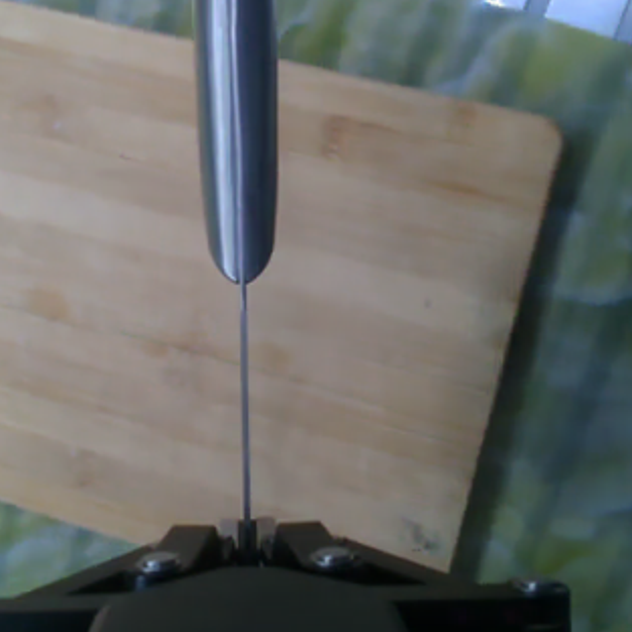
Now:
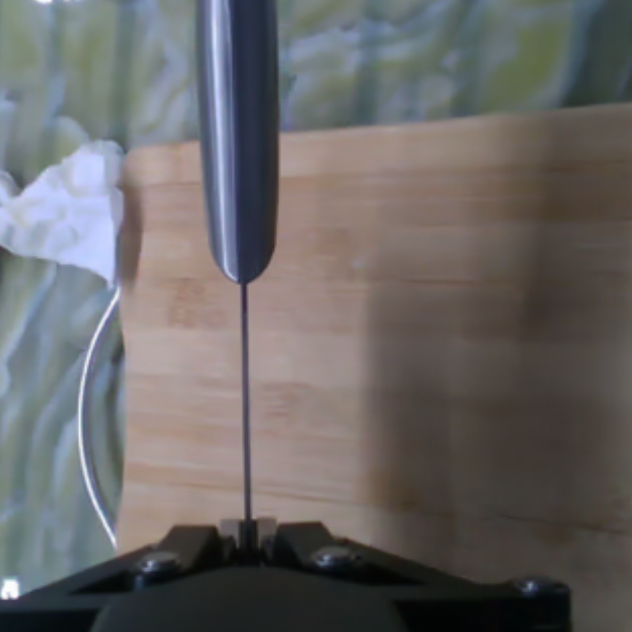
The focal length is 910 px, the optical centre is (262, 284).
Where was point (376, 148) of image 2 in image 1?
[89, 38]
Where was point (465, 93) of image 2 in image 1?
[166, 14]
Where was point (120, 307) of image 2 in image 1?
out of view
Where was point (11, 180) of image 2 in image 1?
out of view
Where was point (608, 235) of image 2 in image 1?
hidden
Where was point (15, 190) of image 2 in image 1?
out of view
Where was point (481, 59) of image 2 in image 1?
out of view
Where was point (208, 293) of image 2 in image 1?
out of view
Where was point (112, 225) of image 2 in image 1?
out of view
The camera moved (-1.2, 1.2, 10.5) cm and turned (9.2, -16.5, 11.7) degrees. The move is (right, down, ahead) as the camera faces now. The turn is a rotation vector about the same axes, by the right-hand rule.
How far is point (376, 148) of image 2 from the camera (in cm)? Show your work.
In image 1: (89, 38)
Lens distortion: small
With the camera's turn undone = (89, 38) rotated by (-9.2, 16.5, -11.7) degrees = (324, 204)
Disparity in y = 204 - 148 = 56 px
Pixels from centre = 204 - 284 = -80 px
Depth = (focal length · move down - pixels from centre · move ahead) / disparity = (910 · 1.2 - (-80) · 10.5) / 56 = (1092 - (-840)) / 56 = 1932 / 56 = 34.5 cm
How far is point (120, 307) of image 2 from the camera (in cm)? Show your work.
In image 1: out of view, so can't triangulate
Estimated depth ≈ 39.3 cm
